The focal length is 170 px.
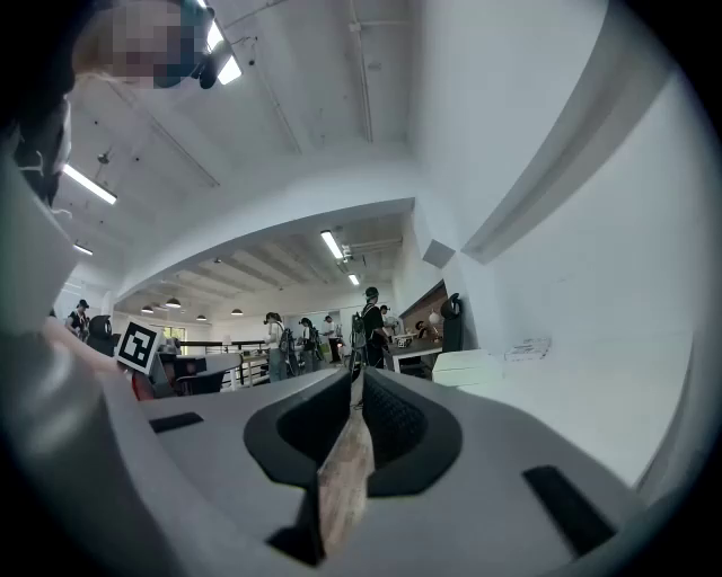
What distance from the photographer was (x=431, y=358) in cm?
277.3

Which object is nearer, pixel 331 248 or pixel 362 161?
pixel 362 161

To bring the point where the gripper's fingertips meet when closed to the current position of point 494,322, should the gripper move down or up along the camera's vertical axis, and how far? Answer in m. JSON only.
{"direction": "down", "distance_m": 0.206}

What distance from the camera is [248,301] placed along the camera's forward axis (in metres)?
5.476

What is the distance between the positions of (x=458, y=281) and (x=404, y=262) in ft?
8.113

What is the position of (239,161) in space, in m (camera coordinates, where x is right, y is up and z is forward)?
(-1.776, 1.822, 1.829)

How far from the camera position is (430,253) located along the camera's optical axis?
145.1cm

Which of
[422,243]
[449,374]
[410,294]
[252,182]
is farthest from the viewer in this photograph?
[410,294]

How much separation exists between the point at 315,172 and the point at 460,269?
71.84 inches

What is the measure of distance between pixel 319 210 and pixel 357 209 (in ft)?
1.211

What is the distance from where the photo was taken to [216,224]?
179.7 centimetres

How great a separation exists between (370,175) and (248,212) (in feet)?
4.861

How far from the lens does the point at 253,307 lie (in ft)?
17.773

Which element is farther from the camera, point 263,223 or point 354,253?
point 354,253

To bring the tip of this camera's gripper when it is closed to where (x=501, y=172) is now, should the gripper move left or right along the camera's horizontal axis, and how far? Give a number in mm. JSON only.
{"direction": "right", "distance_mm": 659}

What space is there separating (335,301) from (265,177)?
3.897 metres

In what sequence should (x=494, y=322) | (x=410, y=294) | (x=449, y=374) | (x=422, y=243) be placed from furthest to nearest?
(x=410, y=294)
(x=422, y=243)
(x=494, y=322)
(x=449, y=374)

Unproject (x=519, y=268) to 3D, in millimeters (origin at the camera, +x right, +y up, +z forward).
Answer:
(895, 101, 759)

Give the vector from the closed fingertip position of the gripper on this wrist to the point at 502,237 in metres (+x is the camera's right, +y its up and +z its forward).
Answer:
(0.873, 0.357, 0.744)

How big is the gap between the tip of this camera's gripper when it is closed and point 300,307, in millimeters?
5548

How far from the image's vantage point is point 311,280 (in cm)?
545.6

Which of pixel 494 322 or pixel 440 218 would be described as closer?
pixel 494 322

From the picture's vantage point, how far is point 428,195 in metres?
1.367

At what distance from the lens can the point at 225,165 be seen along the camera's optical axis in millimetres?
1785

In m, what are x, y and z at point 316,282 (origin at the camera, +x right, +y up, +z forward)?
(-1.468, 0.137, 5.410)

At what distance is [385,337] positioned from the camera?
2045 mm

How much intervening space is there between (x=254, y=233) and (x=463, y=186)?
2020 mm
